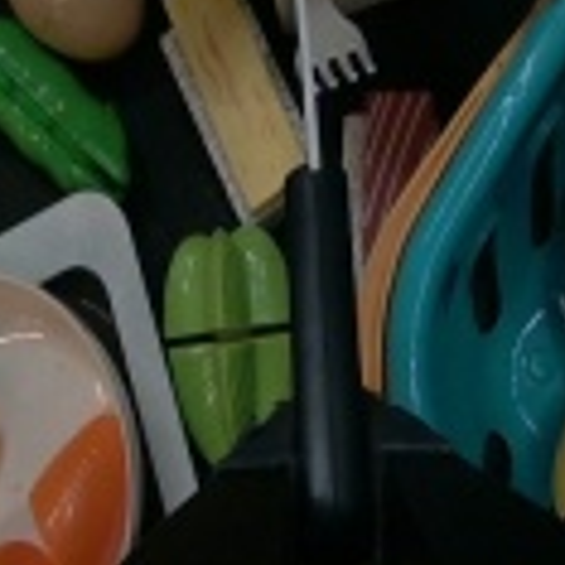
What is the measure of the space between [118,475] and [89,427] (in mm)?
17

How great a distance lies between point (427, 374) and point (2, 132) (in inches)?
8.48

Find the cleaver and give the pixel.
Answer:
(321, 311)

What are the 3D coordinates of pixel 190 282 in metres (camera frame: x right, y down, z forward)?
(-0.033, 0.000, 0.276)

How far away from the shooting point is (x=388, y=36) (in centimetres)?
30.3

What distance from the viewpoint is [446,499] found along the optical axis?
99 millimetres

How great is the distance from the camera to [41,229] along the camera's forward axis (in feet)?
0.931

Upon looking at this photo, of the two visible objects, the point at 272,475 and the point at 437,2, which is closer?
the point at 272,475

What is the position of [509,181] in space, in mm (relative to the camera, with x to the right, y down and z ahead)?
(60, -20, 204)

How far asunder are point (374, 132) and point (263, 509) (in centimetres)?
19.6

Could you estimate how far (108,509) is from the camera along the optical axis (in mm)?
251

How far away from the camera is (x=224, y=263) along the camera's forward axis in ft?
0.881

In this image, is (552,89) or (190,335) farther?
(190,335)

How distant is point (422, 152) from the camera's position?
0.909ft

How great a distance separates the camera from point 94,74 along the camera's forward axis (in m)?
0.316

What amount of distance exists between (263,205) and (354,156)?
0.122ft

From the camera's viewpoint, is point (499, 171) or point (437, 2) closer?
point (499, 171)

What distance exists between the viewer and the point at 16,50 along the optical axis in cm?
29.8
